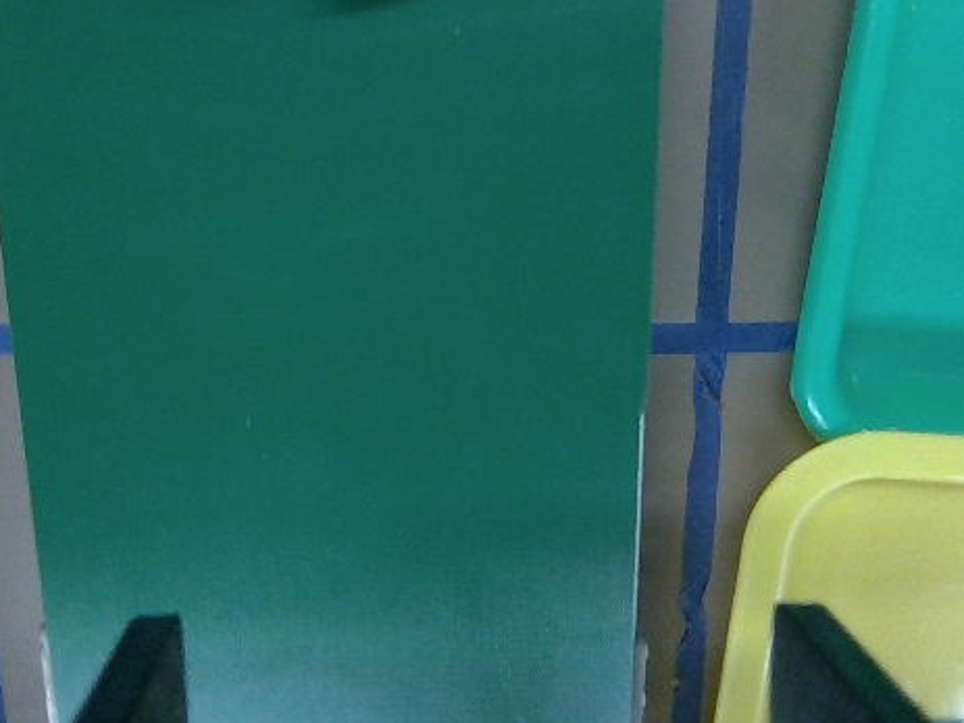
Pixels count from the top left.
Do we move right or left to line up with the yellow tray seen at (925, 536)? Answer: right
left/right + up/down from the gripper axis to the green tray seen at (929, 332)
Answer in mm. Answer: 148 mm right / 27 mm up
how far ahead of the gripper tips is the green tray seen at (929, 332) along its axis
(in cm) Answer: 13.7 cm
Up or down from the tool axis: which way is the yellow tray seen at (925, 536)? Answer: down
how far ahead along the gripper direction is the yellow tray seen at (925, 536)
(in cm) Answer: 14.7 cm
